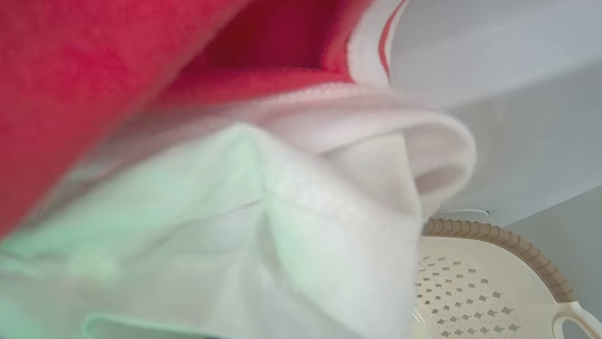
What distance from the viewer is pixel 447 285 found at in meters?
0.254

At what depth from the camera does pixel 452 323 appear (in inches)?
10.60

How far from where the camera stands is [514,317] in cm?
21.8

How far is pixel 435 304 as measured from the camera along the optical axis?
277 mm

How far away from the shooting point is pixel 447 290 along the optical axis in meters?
0.257

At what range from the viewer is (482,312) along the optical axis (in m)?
0.240

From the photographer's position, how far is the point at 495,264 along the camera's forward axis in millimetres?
211

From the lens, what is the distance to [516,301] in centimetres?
21.3

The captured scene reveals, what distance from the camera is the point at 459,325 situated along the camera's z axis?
10.35 inches

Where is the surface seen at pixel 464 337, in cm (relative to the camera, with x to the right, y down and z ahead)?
(13.1, 13.4, 25.9)
